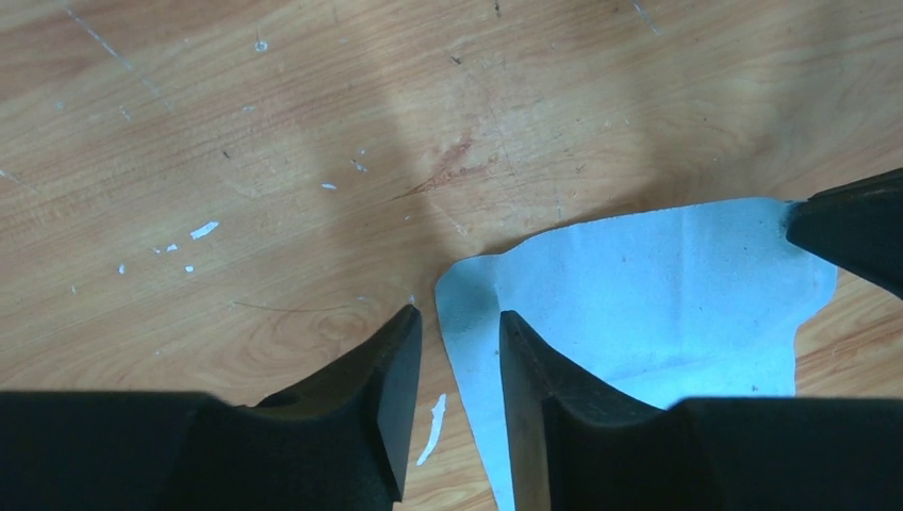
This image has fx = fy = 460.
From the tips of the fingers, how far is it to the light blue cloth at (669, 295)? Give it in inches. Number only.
3.2

